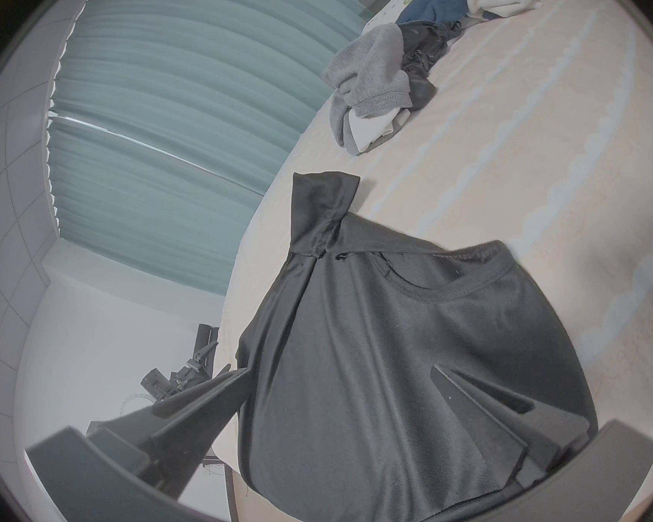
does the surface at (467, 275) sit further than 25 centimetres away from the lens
No
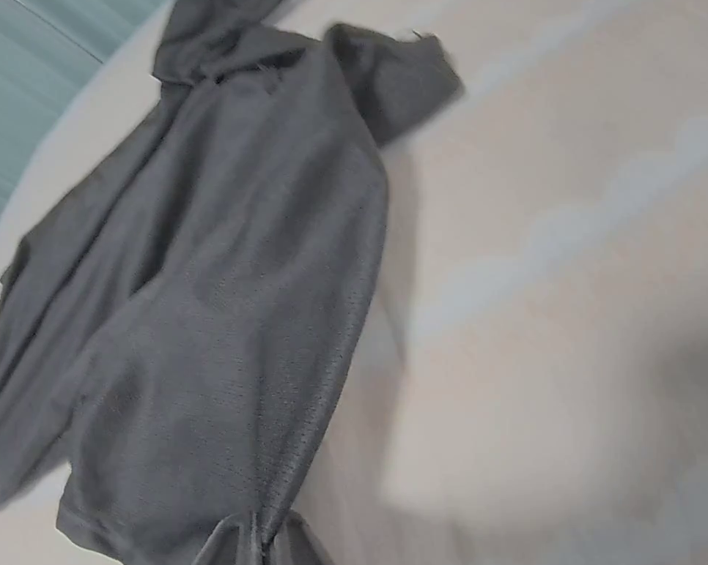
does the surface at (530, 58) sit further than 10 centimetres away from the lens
Yes
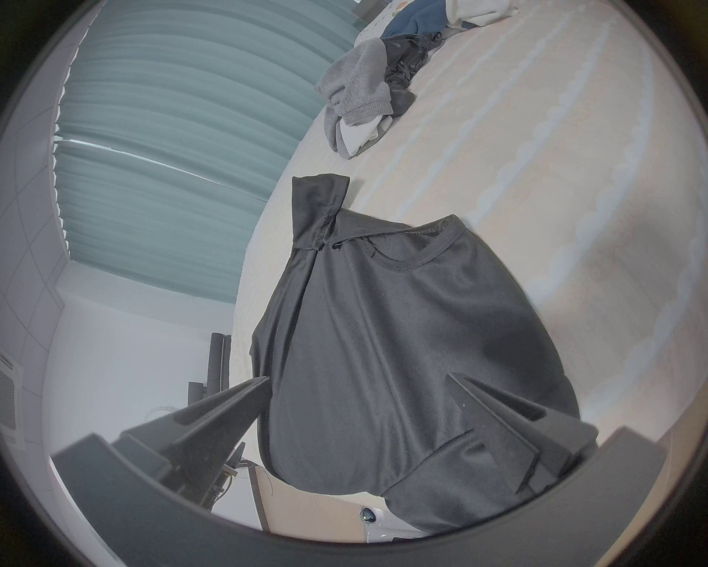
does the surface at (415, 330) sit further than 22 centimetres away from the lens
No
